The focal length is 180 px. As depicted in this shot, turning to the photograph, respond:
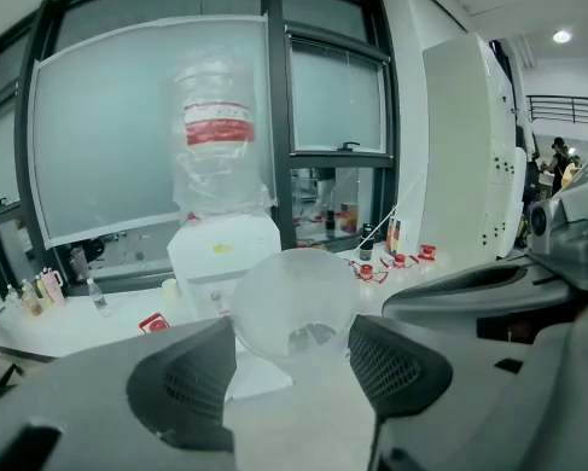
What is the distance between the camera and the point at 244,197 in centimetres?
51.0

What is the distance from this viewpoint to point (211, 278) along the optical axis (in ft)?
1.575

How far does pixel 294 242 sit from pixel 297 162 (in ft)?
1.610

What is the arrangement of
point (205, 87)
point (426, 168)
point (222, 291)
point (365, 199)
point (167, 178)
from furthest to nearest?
point (365, 199)
point (426, 168)
point (167, 178)
point (222, 291)
point (205, 87)

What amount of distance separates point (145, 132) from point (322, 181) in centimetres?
134.1

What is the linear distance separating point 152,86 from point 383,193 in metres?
1.793

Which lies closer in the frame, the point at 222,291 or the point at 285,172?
the point at 222,291

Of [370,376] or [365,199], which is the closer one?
[370,376]

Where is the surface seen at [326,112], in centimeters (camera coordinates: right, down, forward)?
(21.6, -80.1, 104.5)

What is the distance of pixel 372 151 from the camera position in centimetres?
122.1

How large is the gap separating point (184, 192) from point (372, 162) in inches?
49.82

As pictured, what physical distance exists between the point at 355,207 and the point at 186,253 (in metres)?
1.595

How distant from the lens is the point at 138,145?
74.4 centimetres

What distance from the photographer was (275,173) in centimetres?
100.3

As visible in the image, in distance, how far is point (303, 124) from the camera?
39.92 inches

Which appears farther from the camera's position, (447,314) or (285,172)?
(285,172)

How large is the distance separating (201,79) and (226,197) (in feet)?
1.031

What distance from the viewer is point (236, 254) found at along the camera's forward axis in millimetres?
464

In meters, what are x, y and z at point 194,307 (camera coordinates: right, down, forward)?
(-0.292, 0.215, 0.483)

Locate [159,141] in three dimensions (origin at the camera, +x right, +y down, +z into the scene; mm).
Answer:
(-725, -504, 785)

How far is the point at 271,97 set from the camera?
0.848m

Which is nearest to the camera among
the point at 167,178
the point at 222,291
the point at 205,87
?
the point at 205,87

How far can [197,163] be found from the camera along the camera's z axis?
1.310 ft
